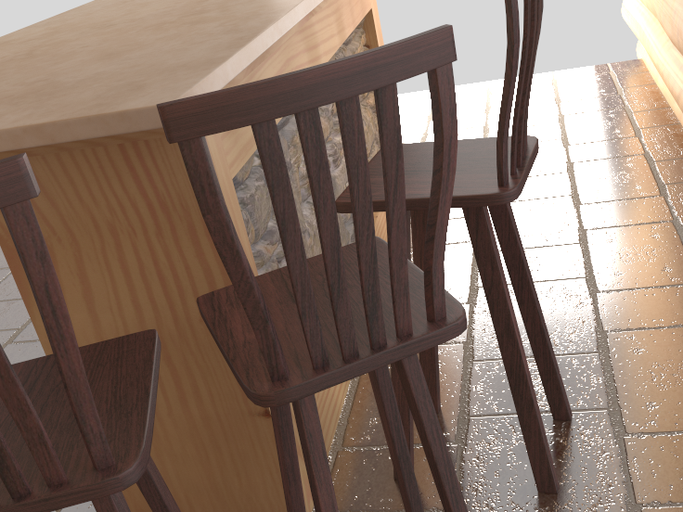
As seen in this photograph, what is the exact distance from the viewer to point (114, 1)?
3228 millimetres

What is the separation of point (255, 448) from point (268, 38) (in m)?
1.00

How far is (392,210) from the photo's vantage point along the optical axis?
1.17 m

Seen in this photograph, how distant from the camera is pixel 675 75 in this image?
13.1ft

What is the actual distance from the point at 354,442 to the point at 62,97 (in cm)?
138

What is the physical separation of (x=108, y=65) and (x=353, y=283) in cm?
75

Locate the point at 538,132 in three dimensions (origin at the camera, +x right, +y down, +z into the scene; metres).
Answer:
(1.13, -0.71, 4.71)

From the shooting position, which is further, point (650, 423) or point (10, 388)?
point (650, 423)

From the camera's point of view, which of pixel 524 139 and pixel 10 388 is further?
pixel 524 139

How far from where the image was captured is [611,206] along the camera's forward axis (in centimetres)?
362

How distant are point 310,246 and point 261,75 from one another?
2.05 ft

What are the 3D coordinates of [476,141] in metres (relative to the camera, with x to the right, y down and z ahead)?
(0.35, -0.29, 2.10)

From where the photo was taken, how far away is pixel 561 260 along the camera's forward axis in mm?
3257

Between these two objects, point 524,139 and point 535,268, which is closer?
point 524,139

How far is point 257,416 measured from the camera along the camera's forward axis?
202cm

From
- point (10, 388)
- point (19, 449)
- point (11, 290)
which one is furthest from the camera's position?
point (11, 290)

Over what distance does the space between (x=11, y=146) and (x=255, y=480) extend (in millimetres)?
1099

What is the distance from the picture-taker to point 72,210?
1848 millimetres

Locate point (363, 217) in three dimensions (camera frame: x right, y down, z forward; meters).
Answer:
(0.03, -0.05, 1.15)

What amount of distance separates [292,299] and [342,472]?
3.34 feet

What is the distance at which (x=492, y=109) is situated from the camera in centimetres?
528

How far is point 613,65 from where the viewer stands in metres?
5.66

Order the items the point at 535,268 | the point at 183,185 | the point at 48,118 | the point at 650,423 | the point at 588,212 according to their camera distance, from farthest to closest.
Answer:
the point at 588,212, the point at 535,268, the point at 650,423, the point at 183,185, the point at 48,118
